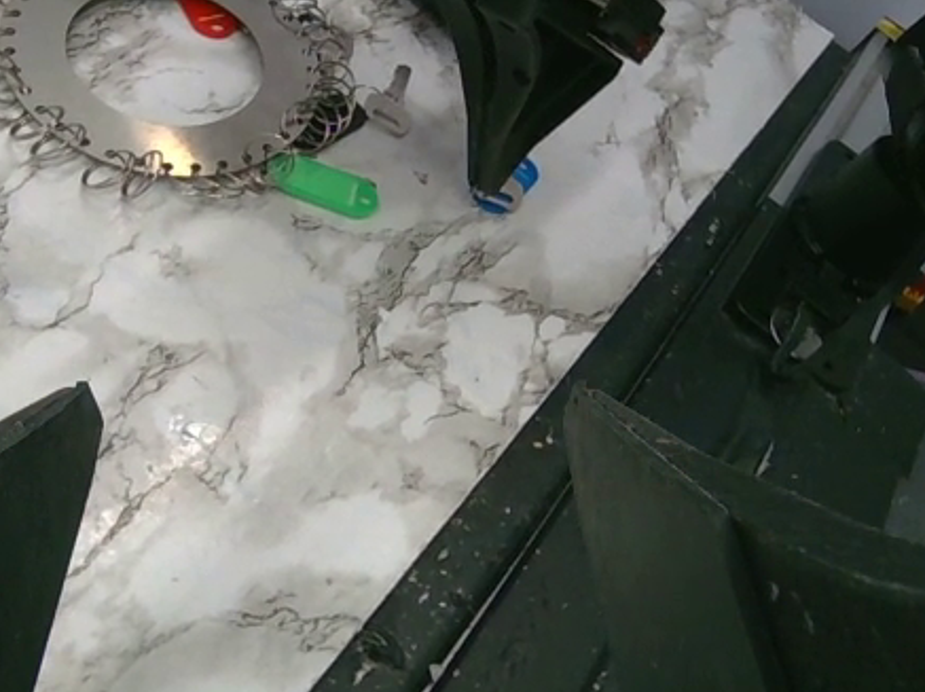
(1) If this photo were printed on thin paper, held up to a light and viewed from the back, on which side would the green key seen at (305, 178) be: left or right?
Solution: Right.
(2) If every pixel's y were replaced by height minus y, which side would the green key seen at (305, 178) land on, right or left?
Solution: Left.
